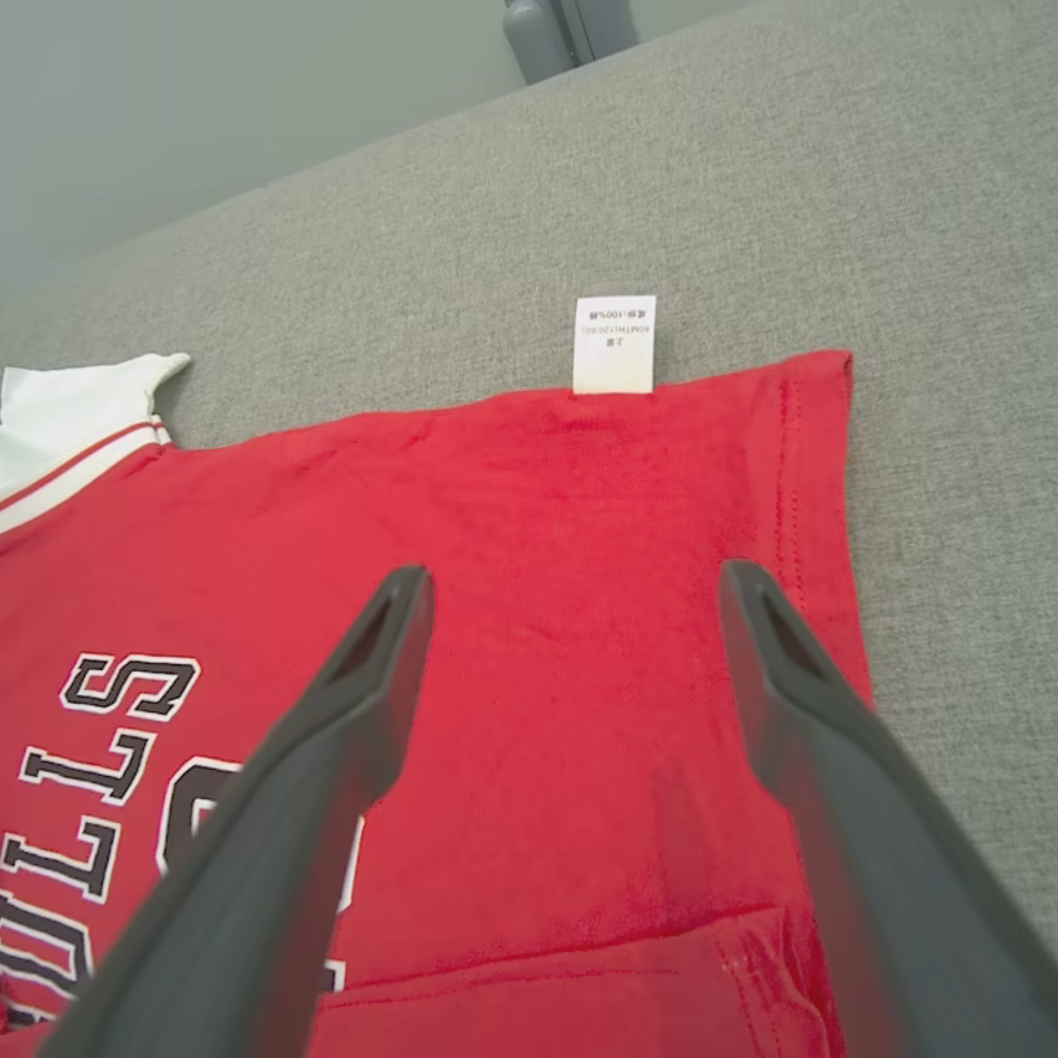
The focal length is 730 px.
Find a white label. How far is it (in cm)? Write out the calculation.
Position in the image: (612, 318)
Edges: (614, 297), (614, 391)
Apparent size = 391 - 297 = 94 px
Actual size ≈ 3.0 cm
Distance from the camera = focal length · actual size / apparent size = 730 · 3.0 / 94 = 23.3 cm
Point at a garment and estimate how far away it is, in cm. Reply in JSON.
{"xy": [115, 619], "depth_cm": 28.5}
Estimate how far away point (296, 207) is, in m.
0.39
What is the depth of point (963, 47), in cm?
26.3
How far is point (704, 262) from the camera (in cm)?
25.7
